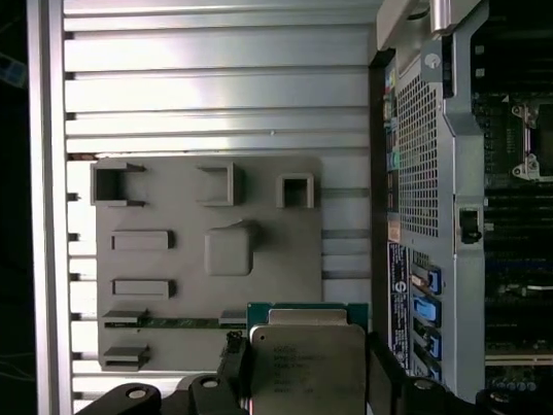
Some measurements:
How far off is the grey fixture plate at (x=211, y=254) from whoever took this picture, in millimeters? Relative to the camera, the grey fixture plate at (x=211, y=254) sits at a depth of 253 mm.
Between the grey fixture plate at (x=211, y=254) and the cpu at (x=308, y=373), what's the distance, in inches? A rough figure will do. The real-world distance between the grey fixture plate at (x=211, y=254) and the cpu at (x=308, y=373) is approximately 5 in.
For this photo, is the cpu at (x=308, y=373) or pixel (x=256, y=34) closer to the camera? Comparing how far the cpu at (x=308, y=373) and pixel (x=256, y=34) are from the camera, the nearer is the cpu at (x=308, y=373).
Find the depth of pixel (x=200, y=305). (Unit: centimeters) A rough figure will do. The estimated depth of pixel (x=200, y=305) from the camera is 39 cm.
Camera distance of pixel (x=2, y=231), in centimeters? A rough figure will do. From the lens, pixel (x=2, y=231) is about 123 cm away.
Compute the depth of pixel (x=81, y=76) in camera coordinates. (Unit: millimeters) From the lens, pixel (x=81, y=76) is about 404 mm away.
